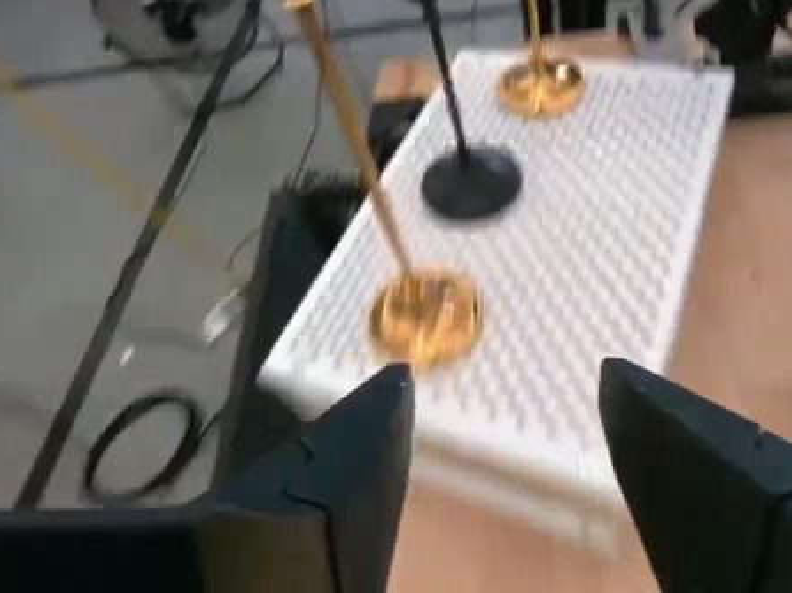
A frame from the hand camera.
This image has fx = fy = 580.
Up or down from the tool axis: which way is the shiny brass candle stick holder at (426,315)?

Down.

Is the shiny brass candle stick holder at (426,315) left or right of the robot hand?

Left.

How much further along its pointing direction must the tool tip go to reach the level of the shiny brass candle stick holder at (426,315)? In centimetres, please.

19.6 cm.

